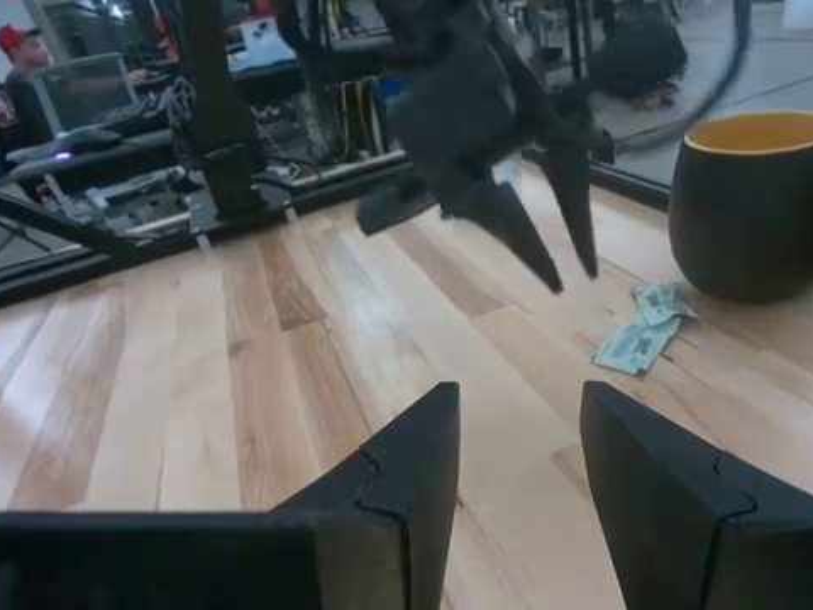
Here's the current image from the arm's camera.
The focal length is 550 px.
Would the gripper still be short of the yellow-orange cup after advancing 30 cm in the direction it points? Nope
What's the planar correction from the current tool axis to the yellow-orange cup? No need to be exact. 15 cm to the right and 1 cm up
